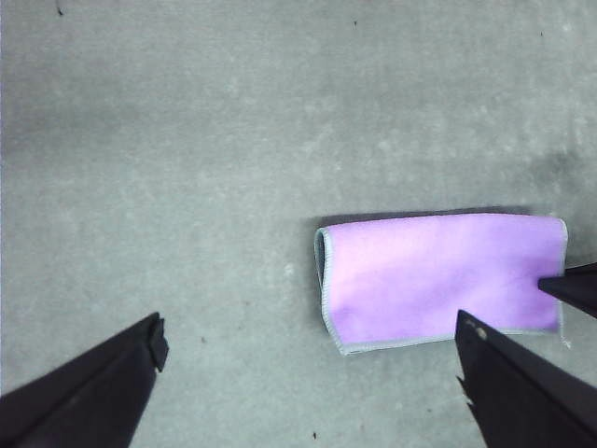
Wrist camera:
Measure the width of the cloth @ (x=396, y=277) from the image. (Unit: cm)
11.4
